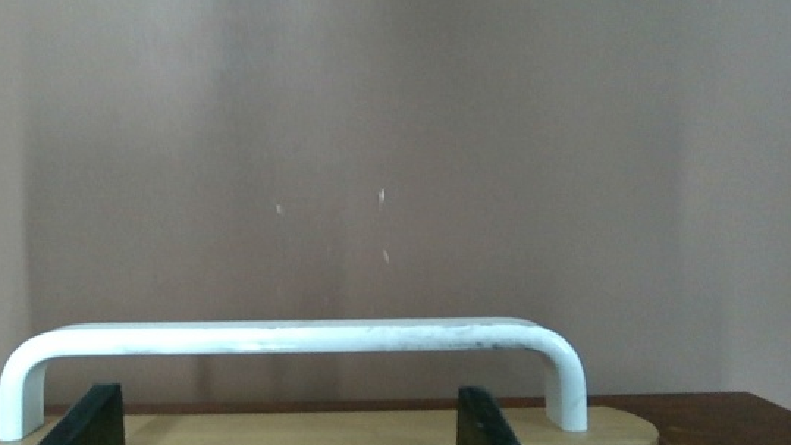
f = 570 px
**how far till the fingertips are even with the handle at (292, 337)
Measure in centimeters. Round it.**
approx. 1 centimeter

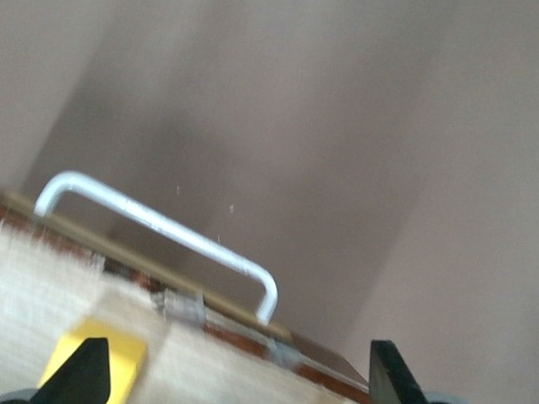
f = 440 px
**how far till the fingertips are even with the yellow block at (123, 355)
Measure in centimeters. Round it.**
approx. 12 centimeters

